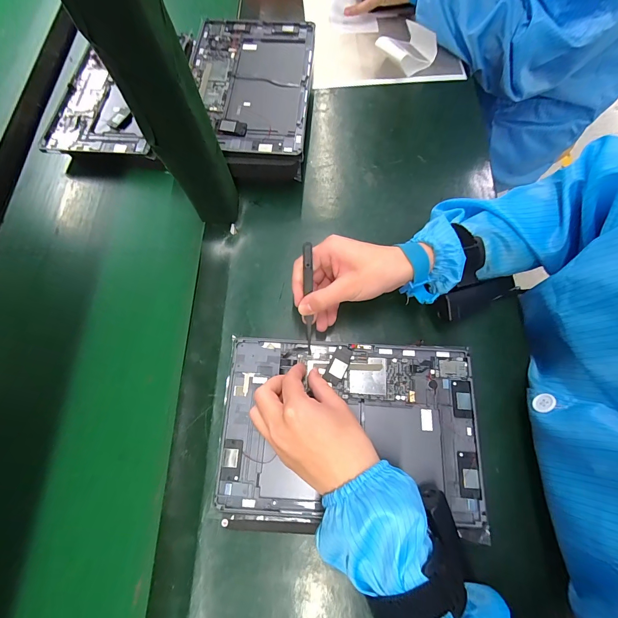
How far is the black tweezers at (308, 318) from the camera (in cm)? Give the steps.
Opposite edges: (307, 241), (309, 355)
Real size parallel to the image plane ~ 11.9 cm
Size in the image = sqrt((309 - 307)**2 + (355 - 241)**2) = 114 px
Focal length ~ 320 px
Distance from the camera = focal length * real size / size in the image = 320 * 11.9 / 114 = 33.4 cm
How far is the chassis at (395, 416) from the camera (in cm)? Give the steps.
Opposite edges: (222, 431), (477, 431)
Real size parallel to the image plane ~ 25.9 cm
Size in the image = 477 - 222 = 255 px
Distance from the camera = focal length * real size / size in the image = 320 * 25.9 / 255 = 32.5 cm
